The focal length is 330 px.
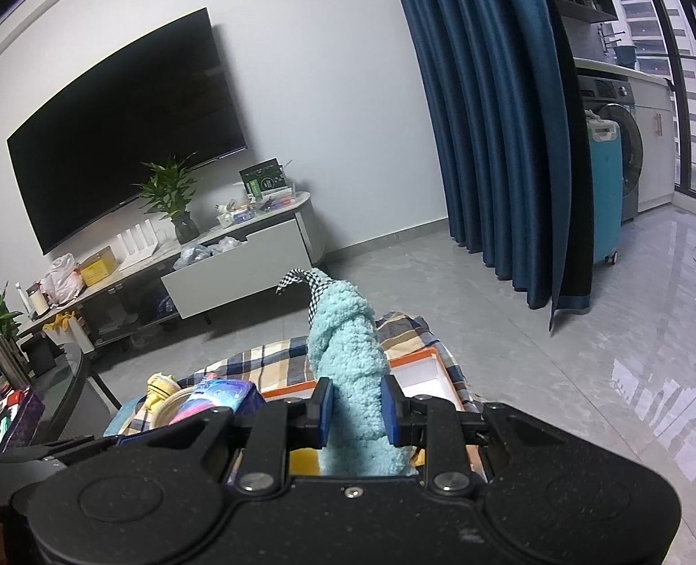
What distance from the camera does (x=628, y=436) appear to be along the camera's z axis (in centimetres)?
51.6

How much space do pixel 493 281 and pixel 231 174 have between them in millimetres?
1276

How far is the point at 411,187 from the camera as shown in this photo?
166.0 centimetres

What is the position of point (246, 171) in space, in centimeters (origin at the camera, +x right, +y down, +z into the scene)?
(-46.1, -50.9, 141.9)

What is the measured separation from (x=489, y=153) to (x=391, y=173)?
26.04 inches

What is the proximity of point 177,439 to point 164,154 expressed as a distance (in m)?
1.609

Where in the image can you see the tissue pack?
[217,393]

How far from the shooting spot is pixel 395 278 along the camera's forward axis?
4.801ft

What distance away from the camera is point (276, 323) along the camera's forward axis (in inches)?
54.49

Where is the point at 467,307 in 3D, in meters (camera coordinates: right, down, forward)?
(0.428, 0.087, 1.147)

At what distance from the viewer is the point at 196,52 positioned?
1.150 meters

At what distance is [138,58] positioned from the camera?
1081mm

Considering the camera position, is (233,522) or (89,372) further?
(89,372)

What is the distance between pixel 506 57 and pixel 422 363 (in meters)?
0.903

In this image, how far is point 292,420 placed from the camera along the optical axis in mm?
90

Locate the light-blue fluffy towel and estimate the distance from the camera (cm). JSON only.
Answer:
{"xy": [347, 362], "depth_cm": 12.5}

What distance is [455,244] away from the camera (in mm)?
1610

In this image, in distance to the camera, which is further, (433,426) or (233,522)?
(433,426)

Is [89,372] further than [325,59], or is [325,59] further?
[325,59]
